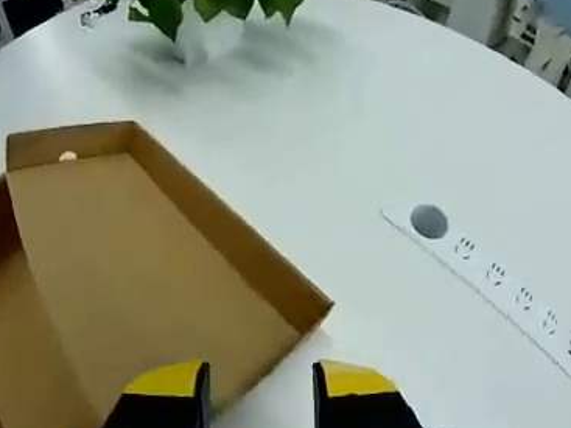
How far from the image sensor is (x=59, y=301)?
0.170 m

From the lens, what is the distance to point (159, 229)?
10.55 inches

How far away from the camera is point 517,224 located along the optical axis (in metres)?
0.300

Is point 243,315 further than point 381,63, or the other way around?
point 381,63

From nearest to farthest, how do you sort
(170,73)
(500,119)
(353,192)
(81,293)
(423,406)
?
(81,293) → (423,406) → (353,192) → (500,119) → (170,73)

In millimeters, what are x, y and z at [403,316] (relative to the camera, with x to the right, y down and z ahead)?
(99, 84, 250)

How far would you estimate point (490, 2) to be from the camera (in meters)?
1.817

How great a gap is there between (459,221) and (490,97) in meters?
0.305

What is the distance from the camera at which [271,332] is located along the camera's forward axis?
0.223 m

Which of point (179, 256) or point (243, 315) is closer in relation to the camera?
point (243, 315)

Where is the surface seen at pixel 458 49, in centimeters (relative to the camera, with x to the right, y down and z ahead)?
(37.2, -34.8, 56.3)

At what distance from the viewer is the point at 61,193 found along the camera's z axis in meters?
0.251

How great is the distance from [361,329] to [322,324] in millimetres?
32

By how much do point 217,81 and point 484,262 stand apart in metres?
0.435

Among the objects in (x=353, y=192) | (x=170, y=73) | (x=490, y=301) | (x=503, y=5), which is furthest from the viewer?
(x=503, y=5)

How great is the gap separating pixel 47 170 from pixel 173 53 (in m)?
0.386

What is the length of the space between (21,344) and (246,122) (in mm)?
366

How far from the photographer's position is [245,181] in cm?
34.1

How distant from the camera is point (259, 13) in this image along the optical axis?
66.5 cm

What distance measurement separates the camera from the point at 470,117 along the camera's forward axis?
0.414m

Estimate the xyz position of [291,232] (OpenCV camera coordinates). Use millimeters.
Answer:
(6, 17, 302)

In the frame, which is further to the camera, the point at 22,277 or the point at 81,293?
the point at 22,277

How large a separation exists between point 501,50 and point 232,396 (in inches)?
131.09
